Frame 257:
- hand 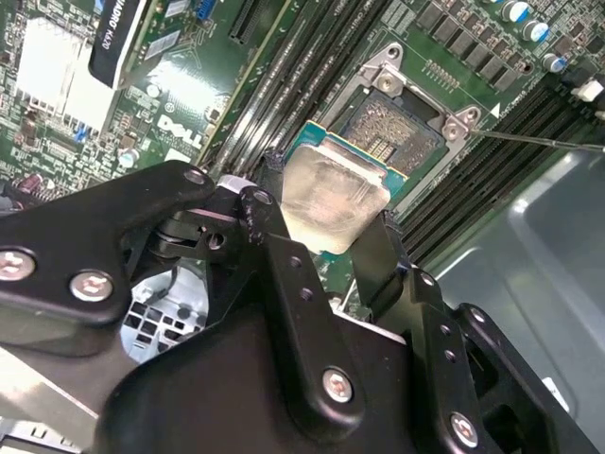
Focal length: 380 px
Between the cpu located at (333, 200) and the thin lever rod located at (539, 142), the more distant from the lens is the thin lever rod.
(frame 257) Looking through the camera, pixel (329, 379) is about 0.062m away.
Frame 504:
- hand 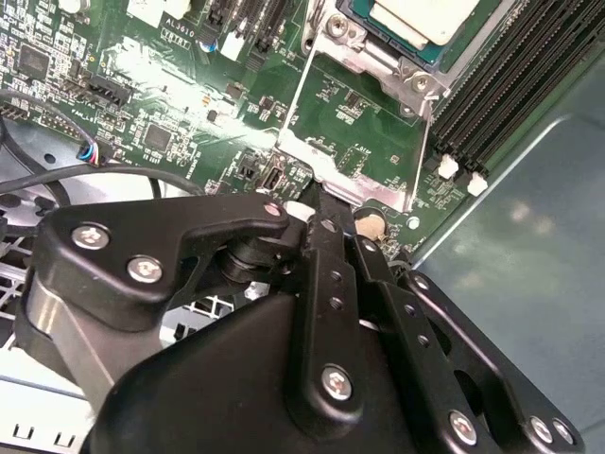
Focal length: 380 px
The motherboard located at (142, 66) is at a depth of 0.166m.
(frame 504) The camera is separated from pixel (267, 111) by 0.180m.
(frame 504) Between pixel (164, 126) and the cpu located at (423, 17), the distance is 0.126m.
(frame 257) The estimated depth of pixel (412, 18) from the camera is 0.175m.
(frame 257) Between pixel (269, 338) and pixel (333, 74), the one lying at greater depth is pixel (333, 74).
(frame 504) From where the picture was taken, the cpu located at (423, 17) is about 0.152m away.
